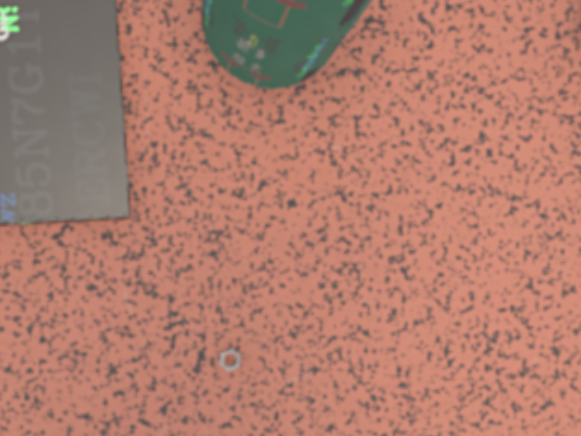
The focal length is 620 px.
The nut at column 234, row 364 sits 289 millimeters from the camera.
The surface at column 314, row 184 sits 309 millimeters from the camera.
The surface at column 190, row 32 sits 304 millimeters from the camera.
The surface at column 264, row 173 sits 305 millimeters from the camera.
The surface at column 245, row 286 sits 298 millimeters from the camera.
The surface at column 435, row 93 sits 324 millimeters from the camera.
